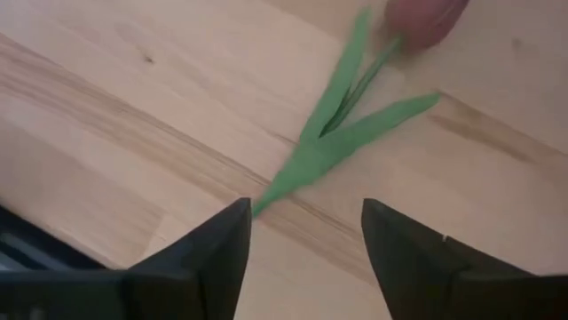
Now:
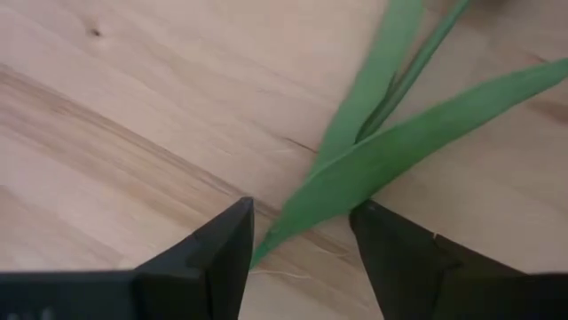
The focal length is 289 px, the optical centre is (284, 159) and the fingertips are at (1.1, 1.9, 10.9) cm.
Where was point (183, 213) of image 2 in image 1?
[206, 182]
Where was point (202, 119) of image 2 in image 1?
[224, 120]
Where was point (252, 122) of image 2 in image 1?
[254, 122]
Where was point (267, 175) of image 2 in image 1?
[262, 157]
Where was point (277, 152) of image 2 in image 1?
[270, 143]
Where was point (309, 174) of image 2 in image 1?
[290, 157]
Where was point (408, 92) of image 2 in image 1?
[354, 106]
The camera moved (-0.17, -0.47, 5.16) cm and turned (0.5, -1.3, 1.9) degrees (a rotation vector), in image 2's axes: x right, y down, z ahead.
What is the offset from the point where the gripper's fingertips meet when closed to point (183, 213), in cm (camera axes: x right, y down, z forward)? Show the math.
Same point in image 1: (206, 182)
Lens distortion: small
Without the rotation = (206, 182) rotated by (-0.5, 1.3, -1.9) degrees = (214, 187)
Shift in x = 214 - 183 = 31 px
Pixels from centre = 214 - 284 = -70 px
Depth = (focal length * move right - pixels from centre * move ahead) / shift = (289 * (-0.17) - (-70) * 5.16) / 31 = (-49.13 - (-361.2)) / 31 = 312.07 / 31 = 10.1 cm
Right of the camera = (x - centre x) * depth / focal length = (183 - 284) * 10.1 / 289 = -3.5 cm
Down from the camera = (y - centre y) * depth / focal length = (213 - 159) * 10.1 / 289 = 1.9 cm
From the fingertips = (right, down, depth) - fingertips = (-3.5, 1.9, 10.1) - (1.1, 1.9, 10.9) = (-4.6, 0.0, -0.8) cm
Between the fingers? maybe
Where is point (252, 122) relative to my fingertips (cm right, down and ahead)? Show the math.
Same point in image 1: (254, 122)
Lens distortion: small
Without the rotation = (254, 122) rotated by (-0.5, 1.3, -1.9) degrees = (259, 126)
Shift in x = 259 - 252 = 7 px, too small to triangulate
Depth: about 9.7 cm
Right of the camera = (x - centre x) * depth / focal length = (252 - 284) * 9.7 / 289 = -1.1 cm
Down from the camera = (y - centre y) * depth / focal length = (122 - 159) * 9.7 / 289 = -1.2 cm
From the fingertips = (right, down, depth) - fingertips = (-1.1, -1.2, 9.7) - (1.1, 1.9, 10.9) = (-2.2, -3.1, -1.2) cm
Between the fingers? no
